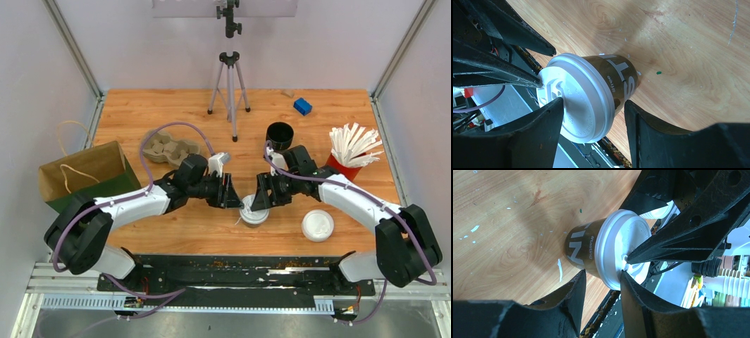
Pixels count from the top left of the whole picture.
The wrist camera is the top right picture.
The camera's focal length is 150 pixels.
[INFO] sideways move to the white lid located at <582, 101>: 8 millimeters to the left
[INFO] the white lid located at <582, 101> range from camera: 118 millimeters
